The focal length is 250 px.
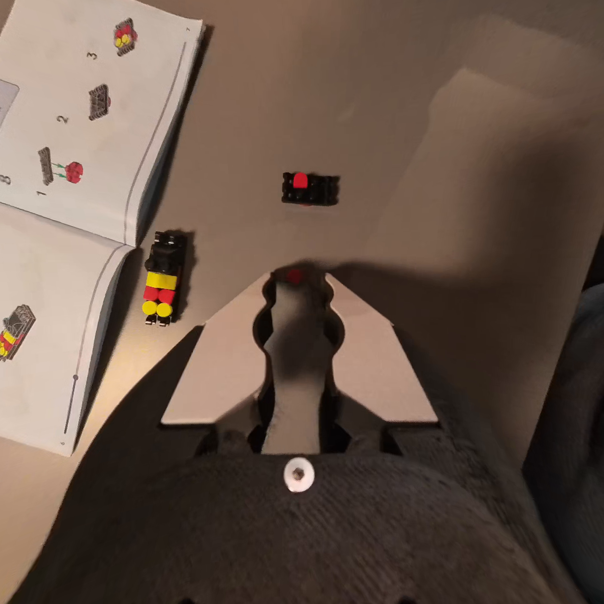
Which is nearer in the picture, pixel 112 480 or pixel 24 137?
pixel 112 480

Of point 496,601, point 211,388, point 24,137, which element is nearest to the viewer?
point 496,601

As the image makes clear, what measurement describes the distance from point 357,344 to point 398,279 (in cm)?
8.7

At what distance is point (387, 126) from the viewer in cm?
15.5

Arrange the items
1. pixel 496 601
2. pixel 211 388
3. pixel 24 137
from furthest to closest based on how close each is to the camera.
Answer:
pixel 24 137 > pixel 211 388 > pixel 496 601

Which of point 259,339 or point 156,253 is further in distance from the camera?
point 156,253

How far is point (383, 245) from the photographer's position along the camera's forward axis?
0.514 feet

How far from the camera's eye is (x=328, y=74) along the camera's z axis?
0.500ft

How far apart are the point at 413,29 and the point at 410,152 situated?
0.07 metres

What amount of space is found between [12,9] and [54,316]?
0.576ft

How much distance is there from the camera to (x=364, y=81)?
0.15 metres

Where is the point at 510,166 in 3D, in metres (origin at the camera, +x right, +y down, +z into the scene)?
(0.130, -0.084, 0.157)

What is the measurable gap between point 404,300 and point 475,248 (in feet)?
0.18

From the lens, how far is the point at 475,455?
0.06 meters

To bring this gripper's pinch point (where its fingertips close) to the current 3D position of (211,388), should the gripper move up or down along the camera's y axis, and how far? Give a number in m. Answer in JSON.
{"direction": "down", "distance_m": 0.040}

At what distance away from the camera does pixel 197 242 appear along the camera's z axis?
153 mm

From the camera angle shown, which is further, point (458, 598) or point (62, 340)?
point (62, 340)

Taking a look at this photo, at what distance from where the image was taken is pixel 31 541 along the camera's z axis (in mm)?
154

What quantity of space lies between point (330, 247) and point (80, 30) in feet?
0.62

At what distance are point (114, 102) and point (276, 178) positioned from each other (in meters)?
0.10

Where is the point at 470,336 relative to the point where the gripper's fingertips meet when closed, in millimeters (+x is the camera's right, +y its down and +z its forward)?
(106, 37, 7)

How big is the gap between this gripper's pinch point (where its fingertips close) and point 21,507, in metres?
0.22

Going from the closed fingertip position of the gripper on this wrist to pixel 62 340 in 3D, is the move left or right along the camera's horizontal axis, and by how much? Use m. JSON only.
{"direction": "left", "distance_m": 0.135}

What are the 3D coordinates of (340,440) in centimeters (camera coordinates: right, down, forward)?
(2.4, 8.7, 15.9)

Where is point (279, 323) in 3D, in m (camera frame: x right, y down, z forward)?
(-0.014, 0.013, 0.156)

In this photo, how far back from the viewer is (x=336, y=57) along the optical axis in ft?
0.50

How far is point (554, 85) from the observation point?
0.16 m
